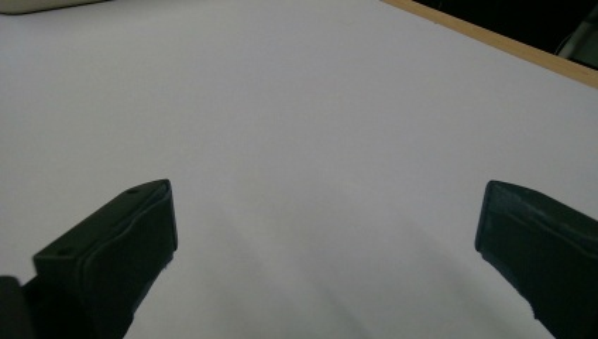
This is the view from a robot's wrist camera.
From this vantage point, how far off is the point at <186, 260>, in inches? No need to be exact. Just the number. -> 6
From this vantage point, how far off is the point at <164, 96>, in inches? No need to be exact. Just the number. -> 9
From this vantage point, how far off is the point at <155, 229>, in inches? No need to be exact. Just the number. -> 3
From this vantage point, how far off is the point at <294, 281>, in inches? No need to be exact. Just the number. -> 6
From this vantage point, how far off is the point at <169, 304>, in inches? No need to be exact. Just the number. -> 5
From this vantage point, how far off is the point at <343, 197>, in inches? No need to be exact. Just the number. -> 7
